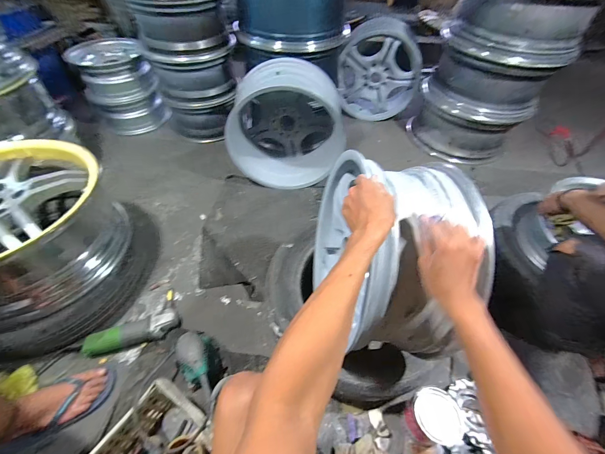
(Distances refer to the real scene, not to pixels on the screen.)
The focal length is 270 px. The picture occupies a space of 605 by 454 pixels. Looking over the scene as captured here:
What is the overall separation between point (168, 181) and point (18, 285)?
0.695m

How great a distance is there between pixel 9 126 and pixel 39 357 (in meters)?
0.787

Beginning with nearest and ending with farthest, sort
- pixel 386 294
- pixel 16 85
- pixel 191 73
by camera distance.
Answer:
pixel 386 294 < pixel 16 85 < pixel 191 73

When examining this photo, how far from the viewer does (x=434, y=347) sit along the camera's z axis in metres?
0.531

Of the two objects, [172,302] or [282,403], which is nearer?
[282,403]

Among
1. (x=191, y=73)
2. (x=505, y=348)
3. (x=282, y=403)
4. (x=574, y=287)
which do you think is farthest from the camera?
(x=191, y=73)

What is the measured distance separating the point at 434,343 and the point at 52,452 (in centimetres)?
94.4

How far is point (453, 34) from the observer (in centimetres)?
107.7

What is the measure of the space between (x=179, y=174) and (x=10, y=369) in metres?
0.901

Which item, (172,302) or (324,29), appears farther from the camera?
(324,29)

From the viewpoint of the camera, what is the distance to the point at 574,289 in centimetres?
59.3

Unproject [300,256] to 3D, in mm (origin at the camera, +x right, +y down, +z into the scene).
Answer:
(-8, 91, 840)

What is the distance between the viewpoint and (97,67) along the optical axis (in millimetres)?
1287

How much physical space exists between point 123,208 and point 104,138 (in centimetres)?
73.4

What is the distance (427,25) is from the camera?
1899mm

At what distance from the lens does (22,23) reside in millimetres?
1261

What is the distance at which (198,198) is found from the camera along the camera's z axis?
45.88 inches

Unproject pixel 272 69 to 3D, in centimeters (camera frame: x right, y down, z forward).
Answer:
(-11.0, -57.6, 98.6)

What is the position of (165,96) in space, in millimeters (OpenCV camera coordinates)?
(-672, -639, 1319)

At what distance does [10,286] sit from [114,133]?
3.211ft

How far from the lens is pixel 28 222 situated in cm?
63.9

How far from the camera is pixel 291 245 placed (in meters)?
0.841

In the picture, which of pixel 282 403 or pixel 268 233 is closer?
pixel 282 403
